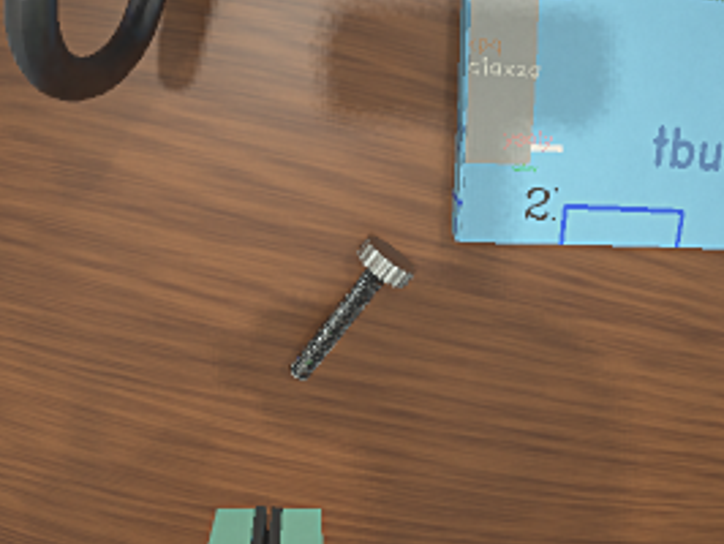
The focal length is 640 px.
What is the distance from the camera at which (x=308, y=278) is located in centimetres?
21.4

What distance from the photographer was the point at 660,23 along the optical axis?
171 millimetres

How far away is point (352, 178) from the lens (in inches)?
7.92

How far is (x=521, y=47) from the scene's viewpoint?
0.175m

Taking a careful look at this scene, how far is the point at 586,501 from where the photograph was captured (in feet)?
0.835

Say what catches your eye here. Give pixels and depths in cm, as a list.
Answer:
- bolt [379,270]: 19.3 cm
